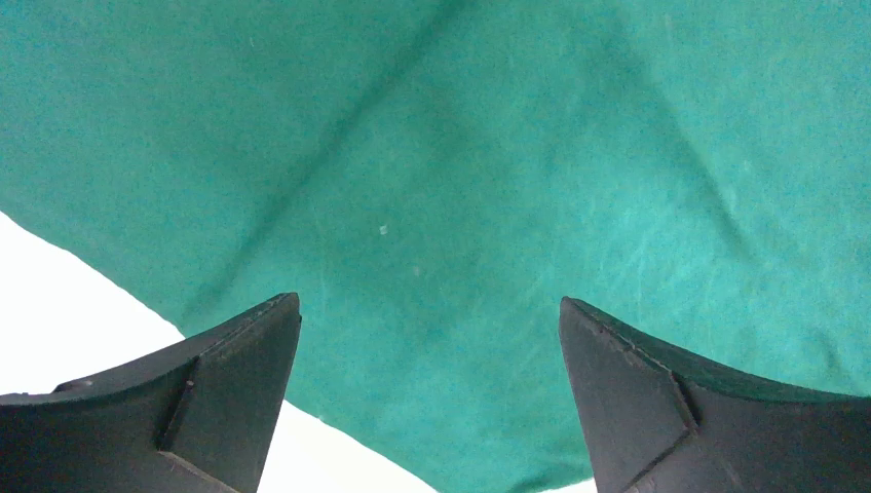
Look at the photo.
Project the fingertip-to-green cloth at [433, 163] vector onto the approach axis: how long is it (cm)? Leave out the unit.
6.1
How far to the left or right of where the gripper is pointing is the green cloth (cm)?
0.2 to the right
